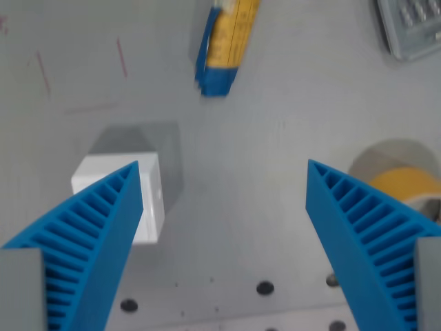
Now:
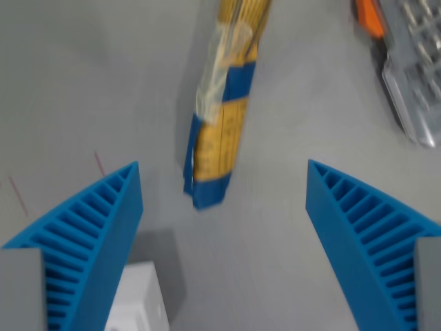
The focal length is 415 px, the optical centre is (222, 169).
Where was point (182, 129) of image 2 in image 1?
[197, 26]
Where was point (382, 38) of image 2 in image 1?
out of view
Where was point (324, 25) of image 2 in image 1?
out of view
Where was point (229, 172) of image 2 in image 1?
[237, 66]
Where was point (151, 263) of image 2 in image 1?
[156, 153]
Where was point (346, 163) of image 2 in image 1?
[337, 75]
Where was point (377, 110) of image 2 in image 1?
[369, 28]
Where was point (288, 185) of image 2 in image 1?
[284, 91]
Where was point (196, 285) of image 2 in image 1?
[193, 178]
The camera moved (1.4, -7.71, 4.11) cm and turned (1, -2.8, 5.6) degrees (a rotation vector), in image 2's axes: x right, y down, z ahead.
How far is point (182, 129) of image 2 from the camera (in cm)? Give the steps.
Match in image 1: (197, 26)
Lens distortion: small
With the camera's turn undone = (197, 26) rotated by (-1, 2.8, -5.6) degrees = (204, 36)
Disparity in y = 36 - 129 = -93 px
Pixels from centre = 36 - 169 = -133 px
Depth = (focal length · move down - pixels from centre · move ahead) / disparity = (415 · (-7.71) - (-133) · 4.11) / (-93) = (-3199.65 - (-546.63)) / (-93) = -2653.02 / (-93) = 28.5 cm
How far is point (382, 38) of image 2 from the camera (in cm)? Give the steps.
Match in image 1: out of view, so can't triangulate
Depth by eye ≈ 27.1 cm
